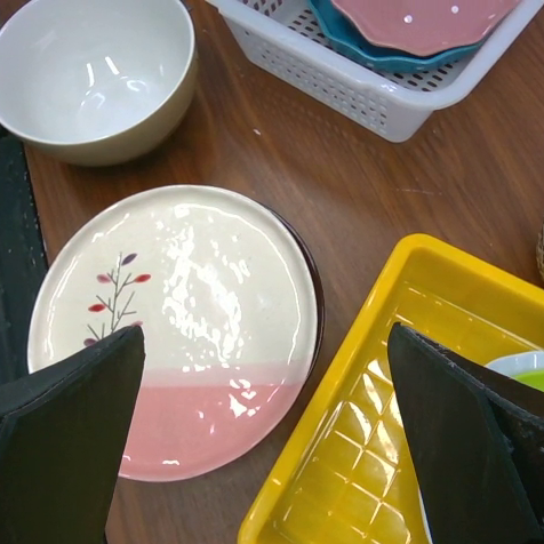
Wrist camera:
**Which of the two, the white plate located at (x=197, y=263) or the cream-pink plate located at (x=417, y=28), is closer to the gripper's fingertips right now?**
The white plate

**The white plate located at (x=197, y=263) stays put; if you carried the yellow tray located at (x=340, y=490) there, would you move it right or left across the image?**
Left

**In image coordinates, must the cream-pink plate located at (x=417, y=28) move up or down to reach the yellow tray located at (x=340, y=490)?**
Down

